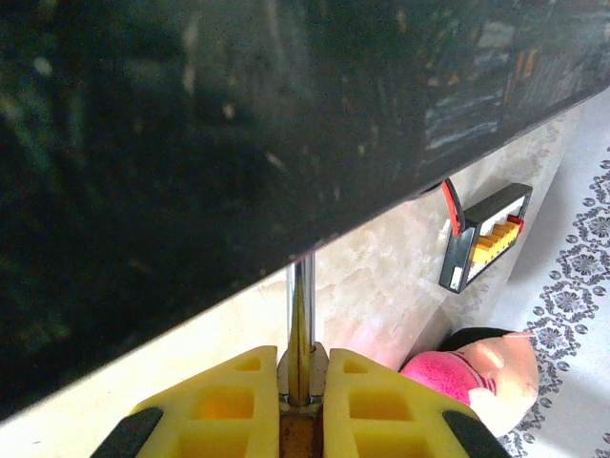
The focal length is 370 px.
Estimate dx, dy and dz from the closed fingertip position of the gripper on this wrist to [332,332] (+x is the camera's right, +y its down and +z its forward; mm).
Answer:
(17, 27, 131)

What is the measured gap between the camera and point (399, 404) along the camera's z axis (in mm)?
69

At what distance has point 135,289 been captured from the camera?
0.138 feet

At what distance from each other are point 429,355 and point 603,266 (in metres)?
0.393

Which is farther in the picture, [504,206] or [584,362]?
[584,362]

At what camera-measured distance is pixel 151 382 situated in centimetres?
14.0

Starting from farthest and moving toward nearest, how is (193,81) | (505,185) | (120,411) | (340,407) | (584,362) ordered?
(584,362)
(505,185)
(120,411)
(340,407)
(193,81)

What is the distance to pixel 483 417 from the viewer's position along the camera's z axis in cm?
6.1

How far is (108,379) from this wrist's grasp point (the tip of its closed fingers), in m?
0.077

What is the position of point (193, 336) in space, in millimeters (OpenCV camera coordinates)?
(-42, 42, 147)

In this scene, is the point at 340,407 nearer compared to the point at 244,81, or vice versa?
the point at 244,81

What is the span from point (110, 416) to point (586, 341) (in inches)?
24.77

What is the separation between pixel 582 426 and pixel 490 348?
349 mm

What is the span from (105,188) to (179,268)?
0.040 ft

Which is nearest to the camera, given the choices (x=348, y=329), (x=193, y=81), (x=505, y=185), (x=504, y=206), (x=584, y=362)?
(x=193, y=81)

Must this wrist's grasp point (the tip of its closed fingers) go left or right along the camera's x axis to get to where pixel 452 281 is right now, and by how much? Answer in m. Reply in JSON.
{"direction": "right", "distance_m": 0.126}

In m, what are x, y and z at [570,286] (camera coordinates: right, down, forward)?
(0.404, 0.086, 0.555)

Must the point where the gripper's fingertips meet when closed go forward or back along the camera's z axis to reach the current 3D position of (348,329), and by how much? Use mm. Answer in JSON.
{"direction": "forward", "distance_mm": 145}

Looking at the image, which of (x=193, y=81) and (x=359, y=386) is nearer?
(x=193, y=81)

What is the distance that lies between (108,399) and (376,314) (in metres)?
0.177

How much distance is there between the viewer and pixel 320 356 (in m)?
0.082

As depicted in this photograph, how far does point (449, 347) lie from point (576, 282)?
0.990ft

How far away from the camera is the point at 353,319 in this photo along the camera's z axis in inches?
9.34

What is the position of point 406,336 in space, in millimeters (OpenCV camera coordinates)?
(89, 91, 317)

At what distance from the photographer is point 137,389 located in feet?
0.448

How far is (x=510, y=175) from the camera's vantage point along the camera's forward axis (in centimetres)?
37.3

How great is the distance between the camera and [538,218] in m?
0.599
